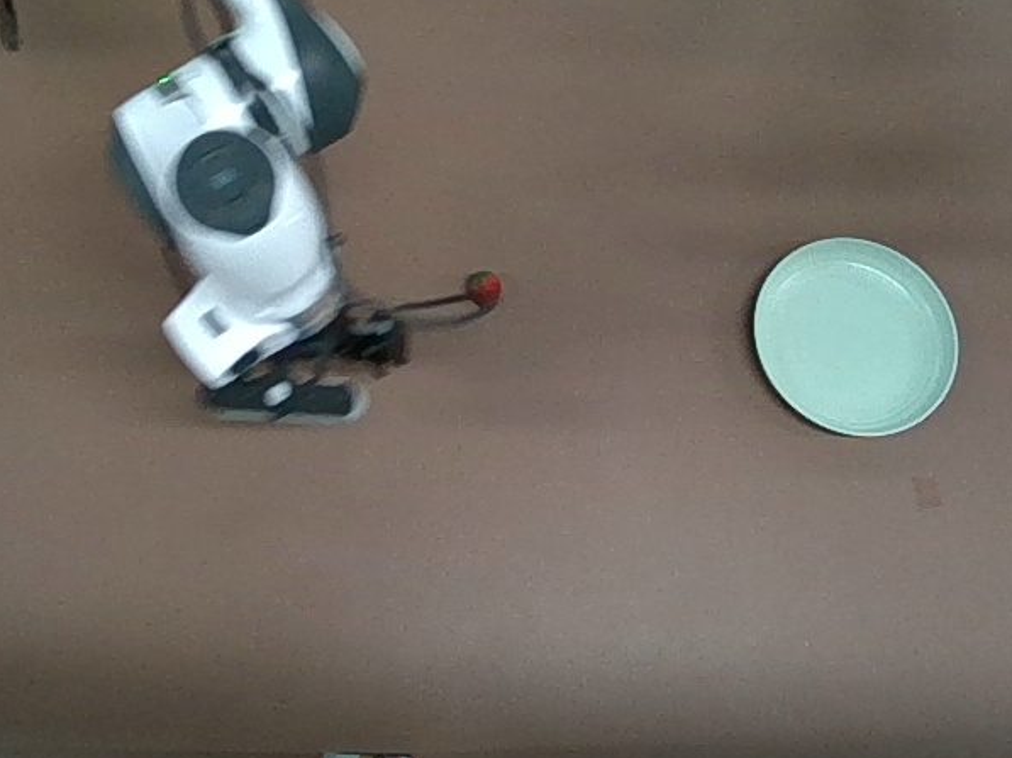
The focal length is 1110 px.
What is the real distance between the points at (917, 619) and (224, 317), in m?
0.70
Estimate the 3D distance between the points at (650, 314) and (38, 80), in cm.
68.6
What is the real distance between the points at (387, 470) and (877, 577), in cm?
46.0
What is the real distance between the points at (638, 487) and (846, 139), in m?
0.44
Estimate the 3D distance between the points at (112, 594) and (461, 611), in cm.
31.9
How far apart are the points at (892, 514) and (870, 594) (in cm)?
7.8
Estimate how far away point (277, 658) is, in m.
0.99
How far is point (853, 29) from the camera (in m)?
1.20
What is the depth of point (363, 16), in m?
1.21
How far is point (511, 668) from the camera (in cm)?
99.1
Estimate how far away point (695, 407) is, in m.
1.07
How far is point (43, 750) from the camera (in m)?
0.97
